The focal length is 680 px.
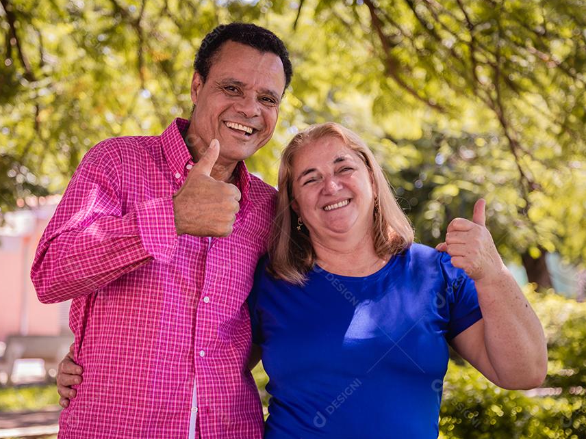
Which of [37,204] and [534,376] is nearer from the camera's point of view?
[534,376]

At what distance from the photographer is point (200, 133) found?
8.44 feet

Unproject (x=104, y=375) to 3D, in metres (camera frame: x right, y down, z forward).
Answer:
(-0.62, 0.51, 2.20)

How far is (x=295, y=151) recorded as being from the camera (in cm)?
273

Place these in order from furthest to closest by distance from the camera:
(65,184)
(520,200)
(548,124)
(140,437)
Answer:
1. (520,200)
2. (65,184)
3. (548,124)
4. (140,437)

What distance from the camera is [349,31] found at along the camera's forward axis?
504 centimetres

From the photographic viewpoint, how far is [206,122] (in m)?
2.54

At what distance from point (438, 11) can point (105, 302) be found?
321 cm

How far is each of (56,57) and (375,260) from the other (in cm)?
432

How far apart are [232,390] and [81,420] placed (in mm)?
506

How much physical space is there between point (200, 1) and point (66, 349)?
791 cm

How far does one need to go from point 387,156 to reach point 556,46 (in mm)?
3197

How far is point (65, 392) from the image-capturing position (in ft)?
7.51

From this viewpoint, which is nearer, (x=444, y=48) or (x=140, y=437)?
(x=140, y=437)

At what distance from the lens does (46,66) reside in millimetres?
5567

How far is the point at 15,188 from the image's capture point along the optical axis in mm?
5800

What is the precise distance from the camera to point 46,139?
5.64 m

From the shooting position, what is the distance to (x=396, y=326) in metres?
2.34

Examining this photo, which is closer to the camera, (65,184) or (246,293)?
(246,293)

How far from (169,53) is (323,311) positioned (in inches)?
152

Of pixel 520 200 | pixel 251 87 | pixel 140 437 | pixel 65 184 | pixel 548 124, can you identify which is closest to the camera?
pixel 140 437

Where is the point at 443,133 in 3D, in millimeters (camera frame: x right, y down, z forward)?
(2747, -1572, 12534)

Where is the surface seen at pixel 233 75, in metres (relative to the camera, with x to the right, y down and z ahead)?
(-0.22, -0.54, 2.54)
